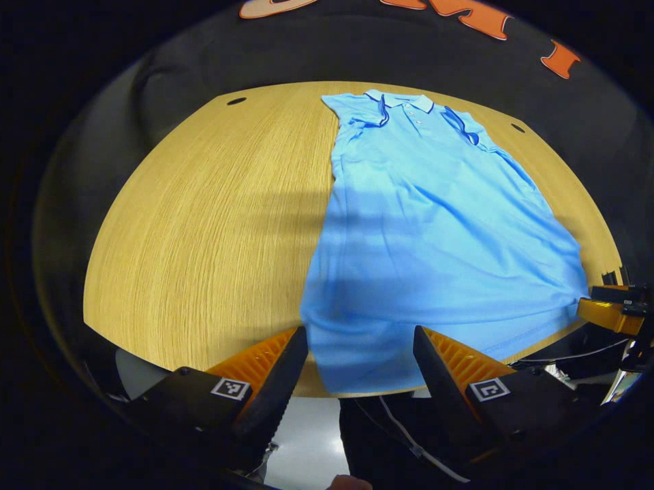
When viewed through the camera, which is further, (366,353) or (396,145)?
(396,145)

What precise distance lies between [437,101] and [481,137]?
0.245m

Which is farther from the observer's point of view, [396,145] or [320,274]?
[396,145]

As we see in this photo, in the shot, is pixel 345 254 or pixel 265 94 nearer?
pixel 345 254

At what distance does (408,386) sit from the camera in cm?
13.6

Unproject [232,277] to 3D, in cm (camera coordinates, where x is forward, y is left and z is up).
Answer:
(19.7, 9.3, -3.5)

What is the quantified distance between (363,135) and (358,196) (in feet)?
0.472

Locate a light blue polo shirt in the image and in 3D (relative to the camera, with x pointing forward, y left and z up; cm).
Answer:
(430, 231), at (20.0, -10.3, 1.7)

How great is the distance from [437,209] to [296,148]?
0.217 metres

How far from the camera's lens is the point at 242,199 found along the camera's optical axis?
0.245 metres

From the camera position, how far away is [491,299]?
6.24 inches

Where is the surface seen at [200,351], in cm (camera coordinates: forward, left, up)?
(16.1, 12.7, -11.3)

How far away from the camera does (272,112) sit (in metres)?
0.365

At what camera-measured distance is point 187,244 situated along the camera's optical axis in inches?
8.59

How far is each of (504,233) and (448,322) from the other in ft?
0.473

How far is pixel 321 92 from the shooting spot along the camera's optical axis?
420 millimetres

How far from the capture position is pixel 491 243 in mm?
187

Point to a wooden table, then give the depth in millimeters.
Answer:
[198, 231], 226 millimeters

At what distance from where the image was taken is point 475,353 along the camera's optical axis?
0.087 meters
